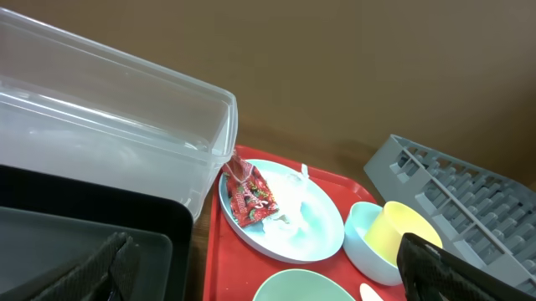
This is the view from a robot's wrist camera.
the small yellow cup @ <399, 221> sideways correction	6.5 inches to the right
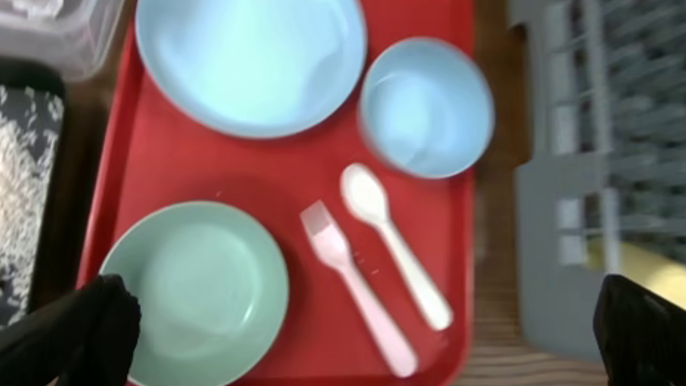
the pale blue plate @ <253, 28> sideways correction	3.8 inches to the left
